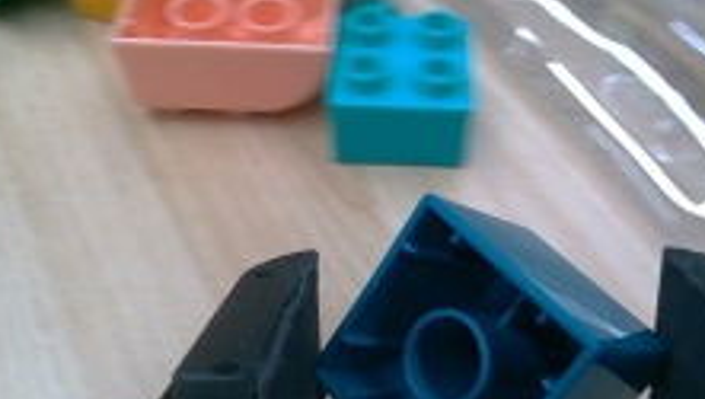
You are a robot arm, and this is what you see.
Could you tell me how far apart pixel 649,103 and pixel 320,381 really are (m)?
~0.130 metres
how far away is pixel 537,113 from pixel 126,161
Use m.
~0.101 metres
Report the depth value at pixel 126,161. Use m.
~0.169 metres
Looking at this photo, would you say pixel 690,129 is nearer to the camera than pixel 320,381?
no
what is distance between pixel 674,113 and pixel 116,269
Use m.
~0.140 metres
